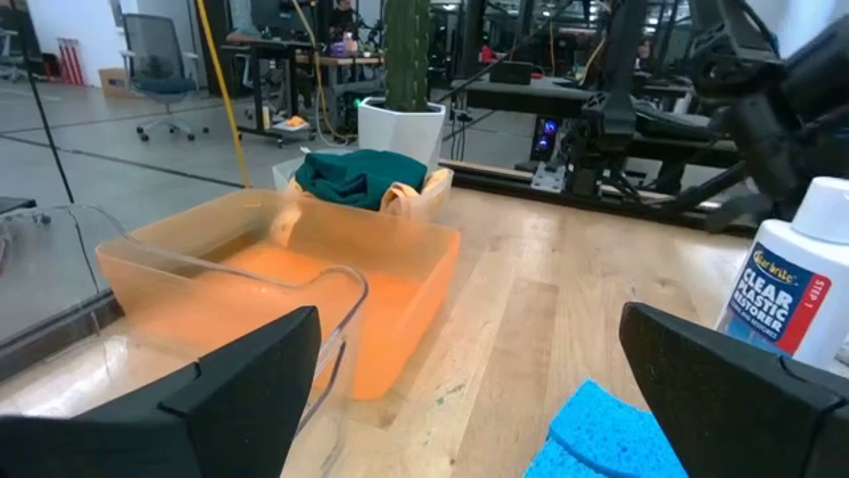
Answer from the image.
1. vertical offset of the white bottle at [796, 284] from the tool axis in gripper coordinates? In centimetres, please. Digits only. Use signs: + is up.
-4.4
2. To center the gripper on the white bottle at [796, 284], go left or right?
right
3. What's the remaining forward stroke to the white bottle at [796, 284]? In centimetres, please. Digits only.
11.3
